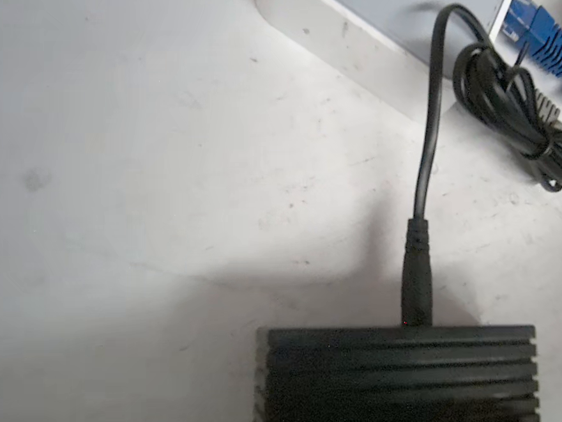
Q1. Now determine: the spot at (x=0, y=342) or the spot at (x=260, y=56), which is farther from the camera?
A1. The more distant is the spot at (x=260, y=56).

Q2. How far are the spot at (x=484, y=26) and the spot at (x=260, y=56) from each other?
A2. Straight line: 6.7 centimeters.

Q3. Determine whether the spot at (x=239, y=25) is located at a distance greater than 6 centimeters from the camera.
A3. yes

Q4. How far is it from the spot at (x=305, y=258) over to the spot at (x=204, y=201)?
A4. About 2.9 centimeters, straight-line.

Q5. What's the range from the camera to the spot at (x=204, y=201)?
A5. Roughly 12.1 centimeters from the viewpoint.

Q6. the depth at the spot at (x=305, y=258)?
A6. Estimated at 11.9 centimeters.

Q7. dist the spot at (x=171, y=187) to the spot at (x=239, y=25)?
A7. The distance is about 4.8 centimeters.

